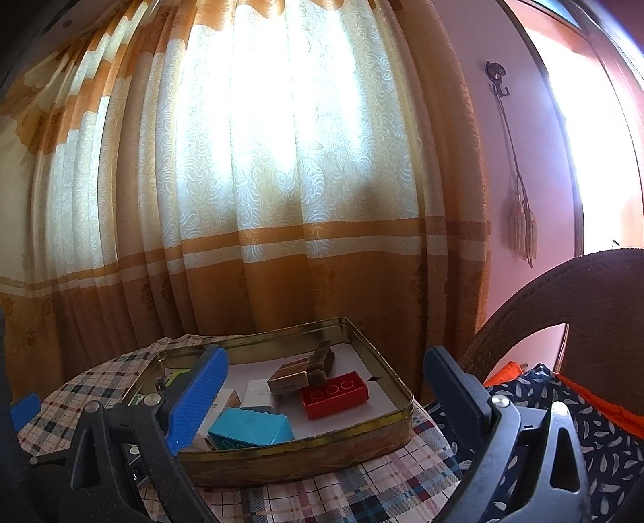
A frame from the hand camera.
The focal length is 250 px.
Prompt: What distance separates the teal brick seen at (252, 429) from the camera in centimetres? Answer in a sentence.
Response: The camera sees the teal brick seen at (252, 429) at a depth of 17.3 centimeters.

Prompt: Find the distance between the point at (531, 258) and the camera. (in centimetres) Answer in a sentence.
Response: Relative to the camera, the point at (531, 258) sits at a depth of 47.8 centimeters.

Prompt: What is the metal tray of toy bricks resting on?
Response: A plaid cloth

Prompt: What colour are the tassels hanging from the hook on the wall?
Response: Orange

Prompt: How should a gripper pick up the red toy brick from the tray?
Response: Grip it across its two long, flat sides and lift straight up, clear of the tray's rim.

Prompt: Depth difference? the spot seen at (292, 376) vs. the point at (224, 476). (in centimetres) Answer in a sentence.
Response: Compared with the point at (224, 476), the spot seen at (292, 376) is farther from the lens by 9.0 centimeters.

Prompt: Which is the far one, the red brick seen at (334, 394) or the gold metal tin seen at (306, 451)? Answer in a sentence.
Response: Out of the red brick seen at (334, 394) and the gold metal tin seen at (306, 451), the one further from the camera is the red brick.

